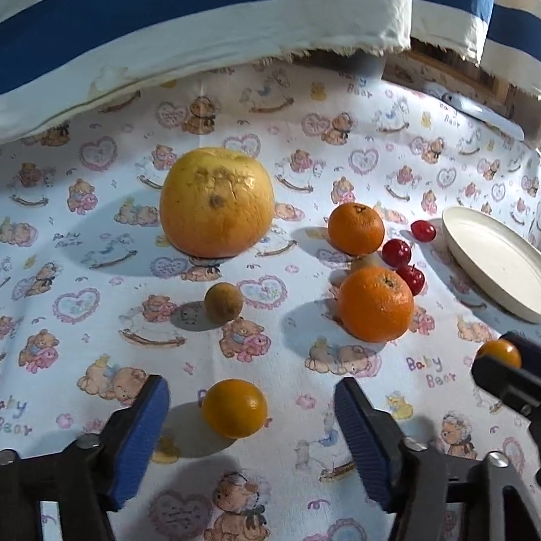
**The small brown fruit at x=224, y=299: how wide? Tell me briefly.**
24 millimetres or so.

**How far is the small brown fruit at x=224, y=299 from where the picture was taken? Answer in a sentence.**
That's 183 millimetres.

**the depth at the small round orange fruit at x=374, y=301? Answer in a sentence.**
It's roughly 168 millimetres from the lens.

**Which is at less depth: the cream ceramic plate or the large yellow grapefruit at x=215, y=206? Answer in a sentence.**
The large yellow grapefruit is in front.

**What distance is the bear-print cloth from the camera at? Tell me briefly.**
Looks like 240 millimetres.

